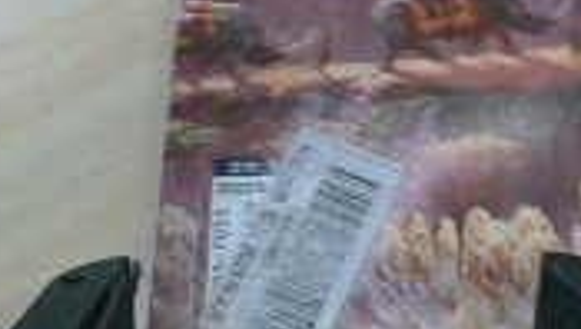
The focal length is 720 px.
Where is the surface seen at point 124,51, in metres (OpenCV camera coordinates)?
(-0.033, -0.022, 0.145)

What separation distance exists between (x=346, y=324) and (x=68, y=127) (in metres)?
0.068

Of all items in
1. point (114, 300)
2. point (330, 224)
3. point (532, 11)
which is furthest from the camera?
point (532, 11)

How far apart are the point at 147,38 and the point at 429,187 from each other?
68mm

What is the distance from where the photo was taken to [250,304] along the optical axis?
0.325ft

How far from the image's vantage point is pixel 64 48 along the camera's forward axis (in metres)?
0.145

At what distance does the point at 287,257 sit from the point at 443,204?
0.025 m

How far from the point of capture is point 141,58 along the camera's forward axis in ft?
0.473

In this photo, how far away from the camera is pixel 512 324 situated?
9.7cm

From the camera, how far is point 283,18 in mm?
136

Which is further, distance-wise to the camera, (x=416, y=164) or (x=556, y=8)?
(x=556, y=8)

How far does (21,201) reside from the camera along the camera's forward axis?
0.419ft

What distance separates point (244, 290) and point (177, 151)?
0.033 meters

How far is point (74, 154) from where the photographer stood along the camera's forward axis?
133 millimetres

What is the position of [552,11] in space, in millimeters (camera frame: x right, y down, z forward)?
(47, -27, 135)

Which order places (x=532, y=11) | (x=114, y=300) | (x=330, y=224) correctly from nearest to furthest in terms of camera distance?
(x=114, y=300), (x=330, y=224), (x=532, y=11)

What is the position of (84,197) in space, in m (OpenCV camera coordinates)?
(-0.037, 0.006, 0.128)

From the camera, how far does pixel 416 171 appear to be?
113 mm

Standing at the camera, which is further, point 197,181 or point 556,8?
point 556,8

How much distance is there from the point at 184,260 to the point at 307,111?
3.4 cm

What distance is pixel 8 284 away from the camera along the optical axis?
0.119 metres

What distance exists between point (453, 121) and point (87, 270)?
0.063 metres
